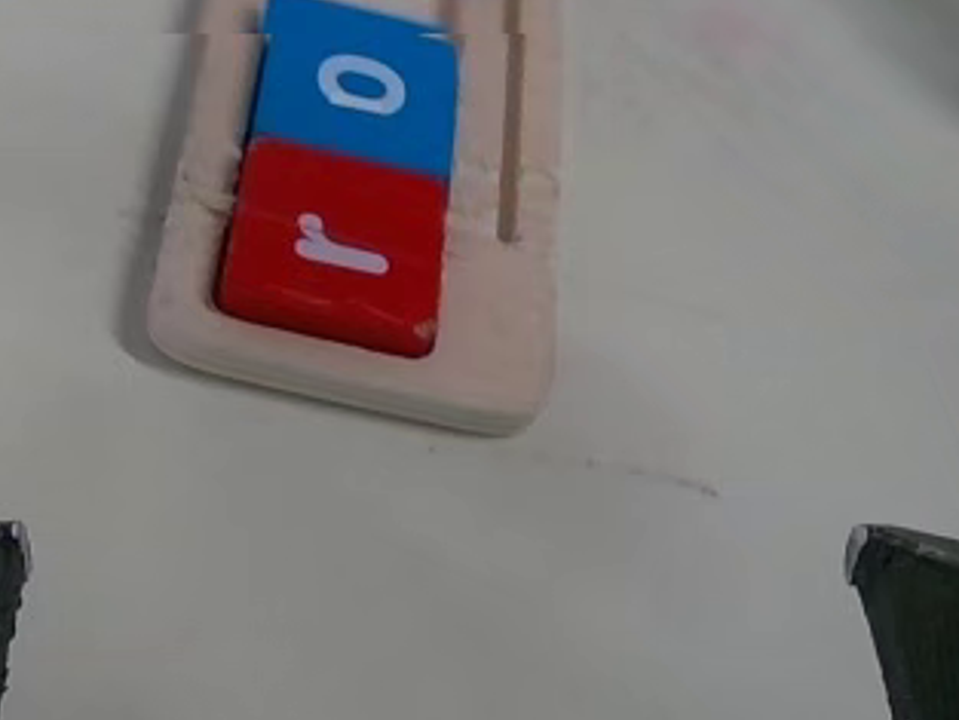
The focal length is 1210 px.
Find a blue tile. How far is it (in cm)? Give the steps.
Pixel: (363, 84)
Endpoints: (263, 63), (455, 103)
Span in pixels = sqrt((455 - 263)^2 + (103 - 63)^2) = 196 px
Real span ≈ 3.1 cm
Distance from the camera = focal length * real span / span in pixels = 1210 * 3.1 / 196 = 19.1 cm
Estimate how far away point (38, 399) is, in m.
0.157
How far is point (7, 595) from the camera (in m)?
0.098
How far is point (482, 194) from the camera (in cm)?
18.7
